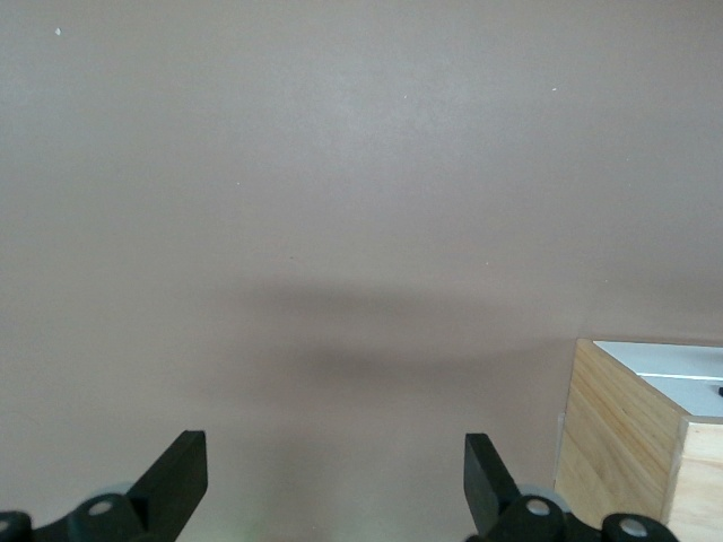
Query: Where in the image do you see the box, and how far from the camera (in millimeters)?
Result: (x=615, y=434), 448 millimeters
